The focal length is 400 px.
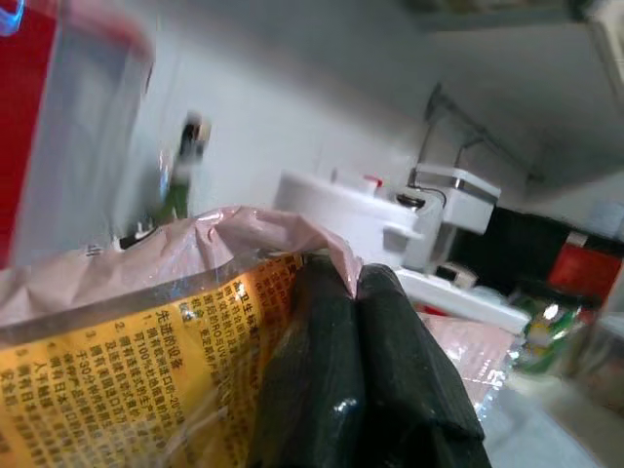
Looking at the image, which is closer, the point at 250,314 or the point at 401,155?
the point at 250,314

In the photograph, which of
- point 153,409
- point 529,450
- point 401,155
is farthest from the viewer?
point 401,155

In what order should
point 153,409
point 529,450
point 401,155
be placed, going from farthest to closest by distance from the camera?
point 401,155, point 529,450, point 153,409

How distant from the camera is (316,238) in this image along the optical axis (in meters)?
0.092

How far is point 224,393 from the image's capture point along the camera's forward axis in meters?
0.091

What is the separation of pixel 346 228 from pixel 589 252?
29.22 inches

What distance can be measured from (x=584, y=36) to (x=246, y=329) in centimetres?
66.1

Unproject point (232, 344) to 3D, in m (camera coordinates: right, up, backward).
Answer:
(-0.019, -0.026, -0.092)

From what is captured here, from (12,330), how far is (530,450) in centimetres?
39.0

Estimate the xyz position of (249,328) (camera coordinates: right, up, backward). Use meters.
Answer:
(-0.016, -0.022, -0.094)

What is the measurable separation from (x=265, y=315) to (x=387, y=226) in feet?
1.207

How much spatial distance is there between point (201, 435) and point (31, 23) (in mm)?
236

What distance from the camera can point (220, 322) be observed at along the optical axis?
9.2cm

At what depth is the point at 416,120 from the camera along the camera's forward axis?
850 millimetres

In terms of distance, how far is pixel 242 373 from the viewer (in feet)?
0.301

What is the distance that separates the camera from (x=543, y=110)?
0.924 meters

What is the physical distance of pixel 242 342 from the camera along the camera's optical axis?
3.66 inches

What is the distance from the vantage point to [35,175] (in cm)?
24.3

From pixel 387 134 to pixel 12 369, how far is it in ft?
2.652

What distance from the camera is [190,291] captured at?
9.2cm

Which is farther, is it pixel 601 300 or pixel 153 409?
pixel 601 300

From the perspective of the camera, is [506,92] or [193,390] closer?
[193,390]

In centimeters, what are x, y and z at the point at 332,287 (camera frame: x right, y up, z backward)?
(0.4, -1.1, -8.1)
